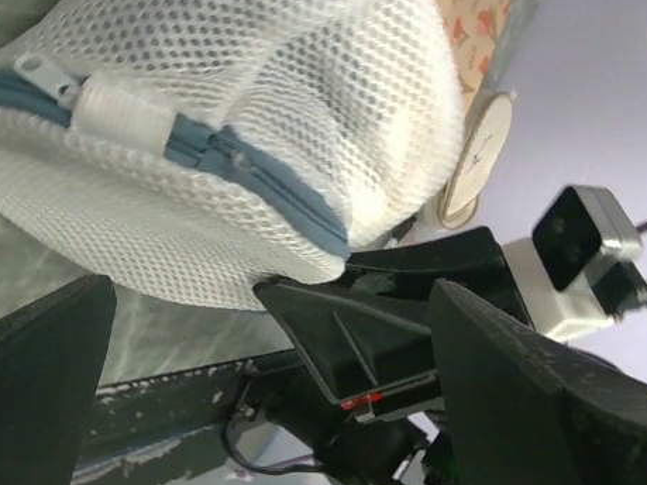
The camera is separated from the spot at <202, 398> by 50.3 centimetres.
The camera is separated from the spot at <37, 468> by 10.1 centimetres.
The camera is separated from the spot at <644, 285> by 28.1 centimetres.
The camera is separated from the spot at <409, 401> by 30.1 centimetres.
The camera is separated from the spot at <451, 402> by 12.1 centimetres.
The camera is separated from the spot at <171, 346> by 42.8 centimetres.
